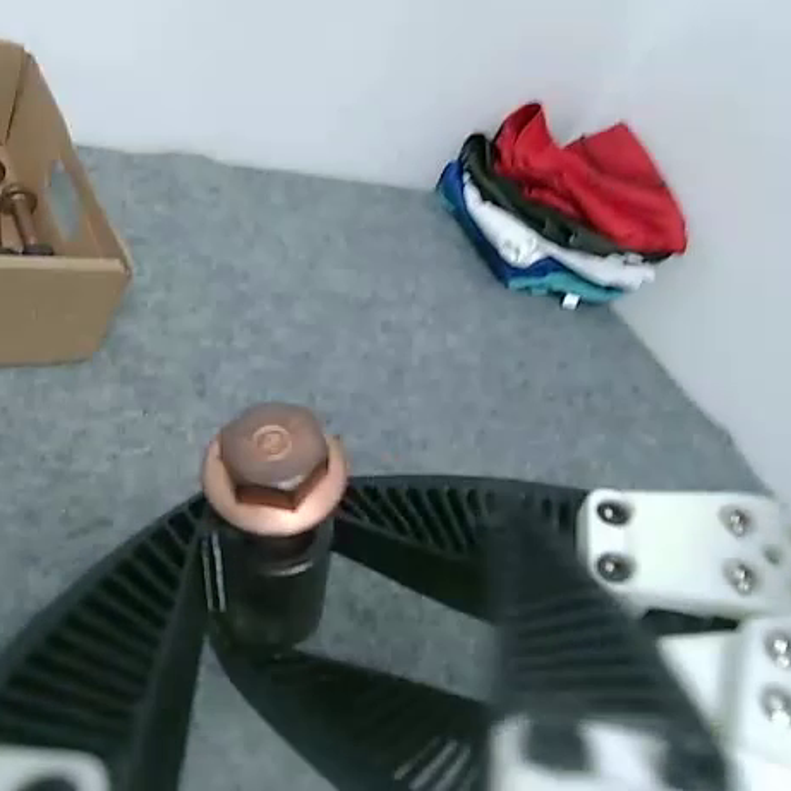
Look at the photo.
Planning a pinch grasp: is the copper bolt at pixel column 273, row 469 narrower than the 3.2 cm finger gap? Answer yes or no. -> Yes
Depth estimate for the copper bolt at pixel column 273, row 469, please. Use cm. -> Approx. 11.4 cm
